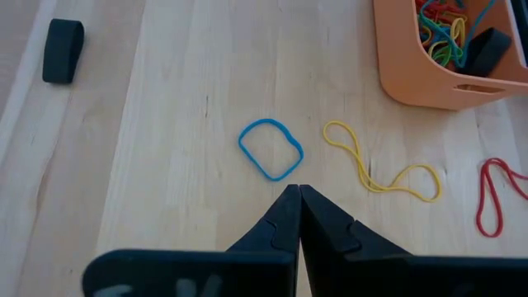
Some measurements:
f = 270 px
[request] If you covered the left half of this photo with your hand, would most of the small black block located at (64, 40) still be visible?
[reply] no
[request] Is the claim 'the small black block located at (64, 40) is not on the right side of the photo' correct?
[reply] yes
